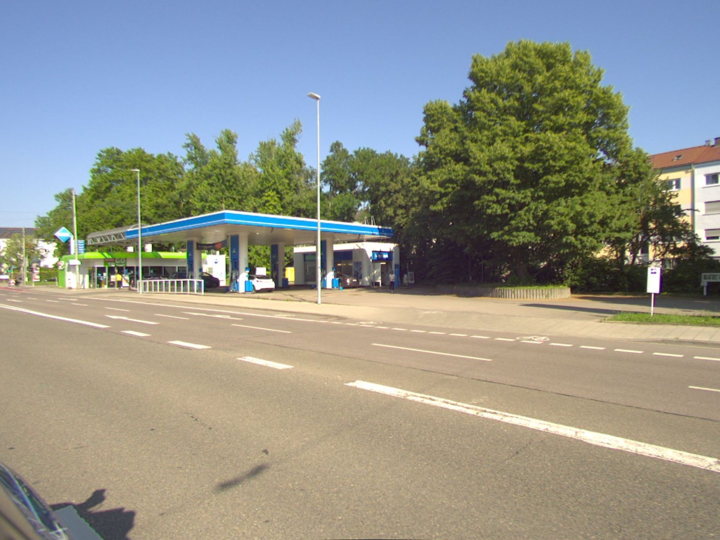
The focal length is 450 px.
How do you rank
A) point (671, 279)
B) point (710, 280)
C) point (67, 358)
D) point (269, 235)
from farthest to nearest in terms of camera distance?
point (269, 235), point (671, 279), point (710, 280), point (67, 358)

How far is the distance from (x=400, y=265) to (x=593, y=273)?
22073mm

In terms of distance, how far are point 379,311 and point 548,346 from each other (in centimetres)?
994

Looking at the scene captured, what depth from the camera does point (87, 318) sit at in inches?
671

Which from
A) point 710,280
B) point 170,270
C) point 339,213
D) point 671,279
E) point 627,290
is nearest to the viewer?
point 710,280

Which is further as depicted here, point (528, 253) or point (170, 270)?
point (170, 270)

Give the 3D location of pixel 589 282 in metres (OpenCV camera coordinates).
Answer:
(18.00, 0.95, 34.48)

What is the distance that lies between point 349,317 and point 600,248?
1621 cm

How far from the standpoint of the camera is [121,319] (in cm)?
1663

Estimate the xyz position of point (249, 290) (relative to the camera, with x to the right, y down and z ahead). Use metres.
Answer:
(-8.47, 1.58, 34.76)

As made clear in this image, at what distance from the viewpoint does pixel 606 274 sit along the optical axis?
3443 cm

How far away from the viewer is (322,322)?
16.3 m

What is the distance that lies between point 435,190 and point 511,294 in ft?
25.8

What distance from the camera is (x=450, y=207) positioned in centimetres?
2700

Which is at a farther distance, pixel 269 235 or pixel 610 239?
pixel 269 235

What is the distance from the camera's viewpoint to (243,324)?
15.2 m

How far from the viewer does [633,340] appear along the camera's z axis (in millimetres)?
10593

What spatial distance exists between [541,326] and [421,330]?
3.63m

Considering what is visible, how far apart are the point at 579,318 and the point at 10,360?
15.2 m

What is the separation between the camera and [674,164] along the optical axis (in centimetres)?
4671

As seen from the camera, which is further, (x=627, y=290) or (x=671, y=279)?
(x=627, y=290)

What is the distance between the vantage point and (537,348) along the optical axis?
31.8 ft

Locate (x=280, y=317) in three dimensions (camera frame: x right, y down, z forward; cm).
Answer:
(-326, 190, 1855)
